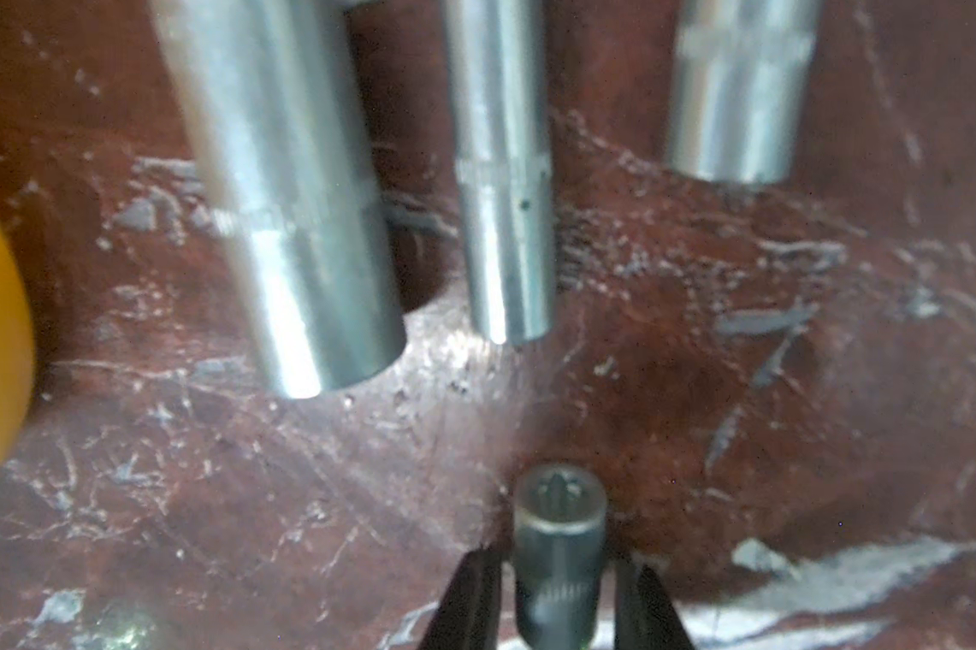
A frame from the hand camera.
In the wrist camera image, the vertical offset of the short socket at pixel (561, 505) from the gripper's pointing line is 1.8 centimeters up.
